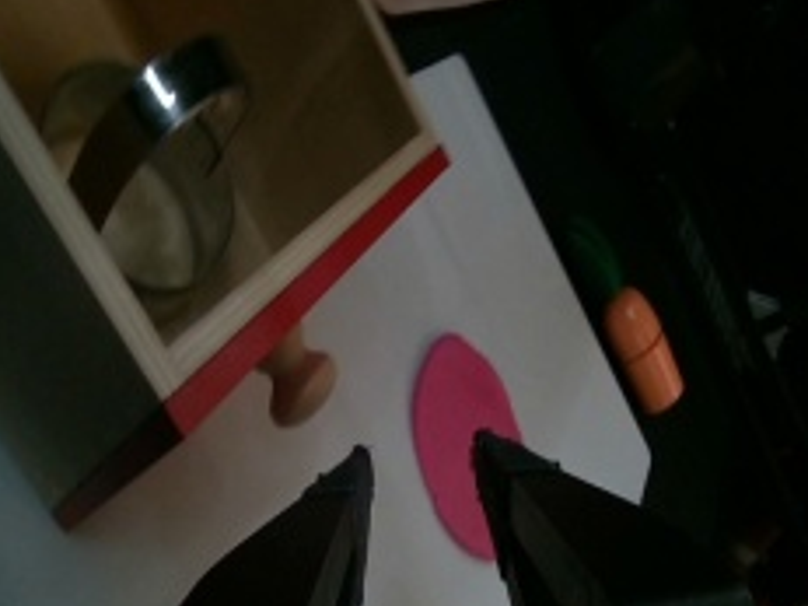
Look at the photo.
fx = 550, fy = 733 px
Q: check: width of the orange toy food near 641,345 < 80 mm?
[a] No
[b] Yes
A: b
Q: Which is farther away in this picture, the white board near 543,295 or the metal cutter near 162,141?
[a] the metal cutter
[b] the white board
A: b
Q: From the camera's point of view, is the dough near 463,492 or the orange toy food near 641,345 farther away?
[a] the dough
[b] the orange toy food
A: b
